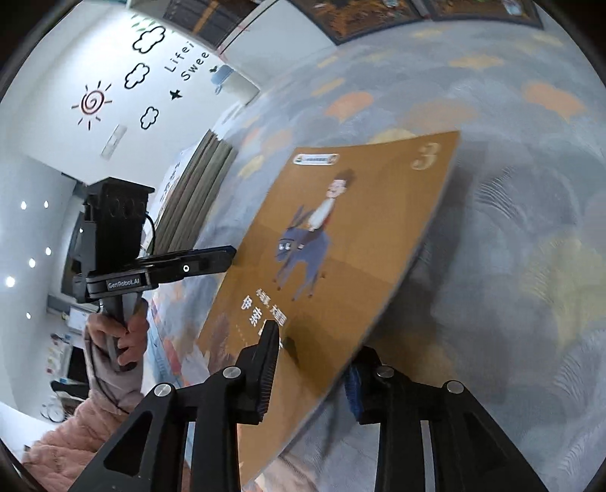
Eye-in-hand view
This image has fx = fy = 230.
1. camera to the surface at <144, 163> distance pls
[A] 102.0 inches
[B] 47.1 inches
[B] 47.1 inches
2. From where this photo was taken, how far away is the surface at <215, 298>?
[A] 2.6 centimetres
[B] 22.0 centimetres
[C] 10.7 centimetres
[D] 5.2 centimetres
[B] 22.0 centimetres
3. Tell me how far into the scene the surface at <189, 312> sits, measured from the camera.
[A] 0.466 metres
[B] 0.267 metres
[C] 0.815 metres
[B] 0.267 metres
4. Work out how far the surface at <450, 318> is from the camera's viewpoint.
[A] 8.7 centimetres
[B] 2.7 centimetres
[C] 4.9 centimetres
[A] 8.7 centimetres
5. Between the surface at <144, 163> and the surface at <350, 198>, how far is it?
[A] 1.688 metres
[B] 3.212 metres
[A] 1.688 metres
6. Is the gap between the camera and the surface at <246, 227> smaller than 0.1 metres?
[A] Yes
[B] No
[B] No
